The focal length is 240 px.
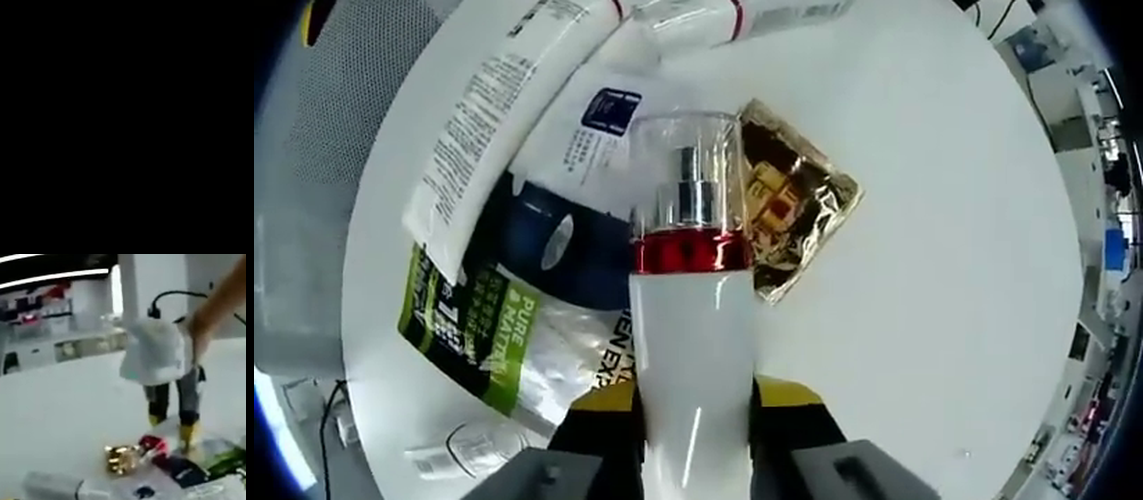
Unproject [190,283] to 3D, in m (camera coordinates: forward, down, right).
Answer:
(3.335, -1.432, 0.979)

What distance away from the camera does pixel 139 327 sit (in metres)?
0.252

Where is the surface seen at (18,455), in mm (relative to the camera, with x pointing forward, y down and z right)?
(378, 133, -186)

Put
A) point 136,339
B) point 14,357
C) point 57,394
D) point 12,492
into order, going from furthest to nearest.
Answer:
point 14,357 → point 57,394 → point 12,492 → point 136,339

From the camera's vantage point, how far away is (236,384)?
588mm

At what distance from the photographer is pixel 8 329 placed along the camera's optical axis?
4078 mm

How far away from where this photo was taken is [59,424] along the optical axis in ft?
1.581

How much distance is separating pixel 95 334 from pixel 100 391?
2068 mm

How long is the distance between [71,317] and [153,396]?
2.869m

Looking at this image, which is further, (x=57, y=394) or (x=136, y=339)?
(x=57, y=394)

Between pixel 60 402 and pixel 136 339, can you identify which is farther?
pixel 60 402

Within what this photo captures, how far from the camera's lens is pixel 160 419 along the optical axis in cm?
36.8

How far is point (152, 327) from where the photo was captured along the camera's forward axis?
250mm

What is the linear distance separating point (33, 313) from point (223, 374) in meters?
4.709

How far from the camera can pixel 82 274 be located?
16.233 feet

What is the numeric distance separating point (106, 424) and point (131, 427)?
0.177 feet

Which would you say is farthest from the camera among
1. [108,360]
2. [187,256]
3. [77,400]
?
[187,256]

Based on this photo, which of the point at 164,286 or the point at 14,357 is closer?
the point at 14,357

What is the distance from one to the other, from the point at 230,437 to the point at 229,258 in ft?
9.760

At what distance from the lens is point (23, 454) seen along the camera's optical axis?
38.1cm

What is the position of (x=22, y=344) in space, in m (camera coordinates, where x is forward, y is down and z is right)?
(2.541, -0.379, -1.140)

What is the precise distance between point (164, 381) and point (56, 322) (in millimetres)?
2865

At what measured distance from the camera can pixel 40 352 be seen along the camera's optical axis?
230.0 centimetres
